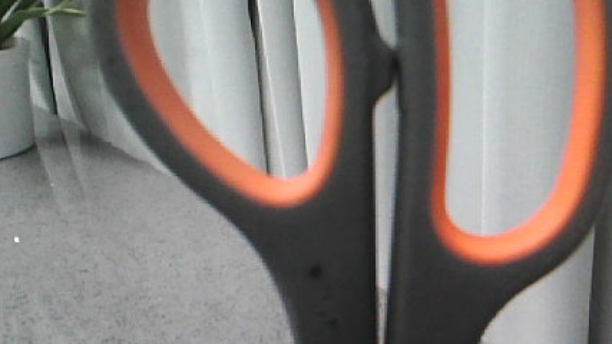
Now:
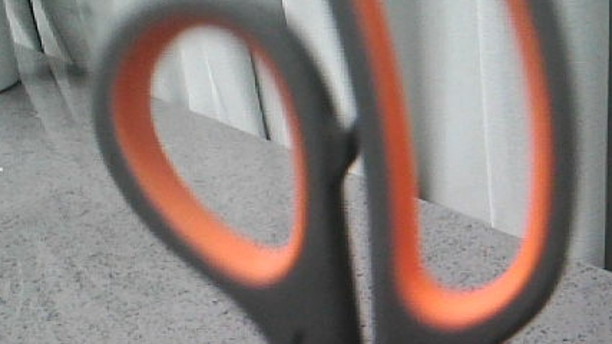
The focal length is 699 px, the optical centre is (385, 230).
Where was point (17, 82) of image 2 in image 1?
[33, 146]
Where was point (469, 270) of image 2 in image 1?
out of view
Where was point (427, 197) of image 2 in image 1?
hidden
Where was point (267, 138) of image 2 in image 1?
hidden
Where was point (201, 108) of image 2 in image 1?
hidden
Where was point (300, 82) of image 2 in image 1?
moved
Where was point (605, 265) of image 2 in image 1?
out of view
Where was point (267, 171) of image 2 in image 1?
hidden
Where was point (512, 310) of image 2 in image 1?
moved
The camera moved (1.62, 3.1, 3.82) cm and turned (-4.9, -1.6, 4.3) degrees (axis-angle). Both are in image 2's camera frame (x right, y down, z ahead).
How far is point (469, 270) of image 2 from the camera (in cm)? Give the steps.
Match in image 1: out of view, so can't triangulate
Estimated depth ~ 40.9 cm
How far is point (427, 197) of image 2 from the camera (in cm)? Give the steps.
Match in image 1: hidden, so can't triangulate
Estimated depth ~ 51.7 cm
